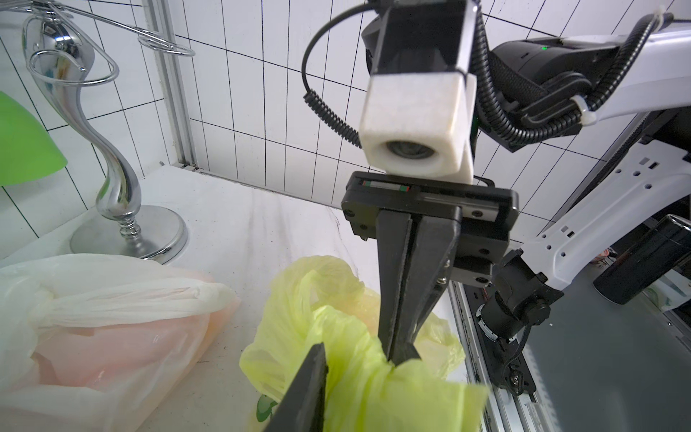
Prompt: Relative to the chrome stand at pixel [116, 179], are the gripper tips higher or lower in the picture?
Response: Lower.

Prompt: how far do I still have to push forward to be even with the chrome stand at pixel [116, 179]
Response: 10.6 in.

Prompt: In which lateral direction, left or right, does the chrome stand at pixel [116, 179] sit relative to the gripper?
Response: Left.

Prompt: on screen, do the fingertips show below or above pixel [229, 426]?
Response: Above.

